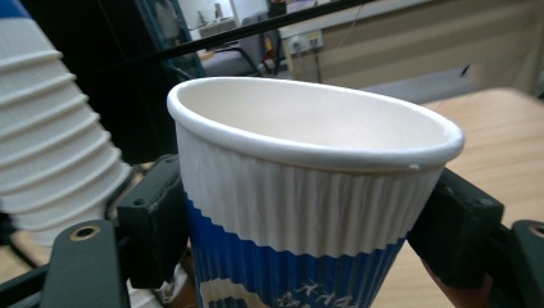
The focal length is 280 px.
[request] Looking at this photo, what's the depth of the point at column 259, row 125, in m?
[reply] around 0.10 meters
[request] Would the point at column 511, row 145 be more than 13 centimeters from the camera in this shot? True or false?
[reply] true
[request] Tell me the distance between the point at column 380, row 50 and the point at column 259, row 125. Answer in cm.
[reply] around 153 centimeters
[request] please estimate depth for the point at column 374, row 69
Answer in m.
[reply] around 1.47 meters
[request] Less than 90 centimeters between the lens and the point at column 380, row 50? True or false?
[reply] false
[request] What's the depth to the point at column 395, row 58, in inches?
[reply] around 57 inches
